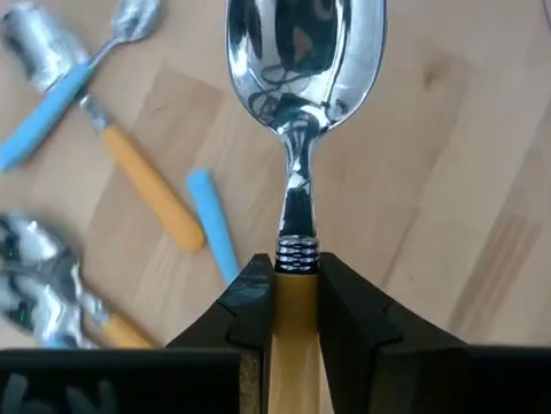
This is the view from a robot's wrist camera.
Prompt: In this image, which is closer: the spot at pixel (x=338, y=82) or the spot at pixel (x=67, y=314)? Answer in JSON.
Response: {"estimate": "spot at pixel (x=338, y=82)"}

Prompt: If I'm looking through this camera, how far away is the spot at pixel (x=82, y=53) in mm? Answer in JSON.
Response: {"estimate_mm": 233}

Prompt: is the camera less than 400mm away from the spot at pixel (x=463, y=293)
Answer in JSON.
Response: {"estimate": true}

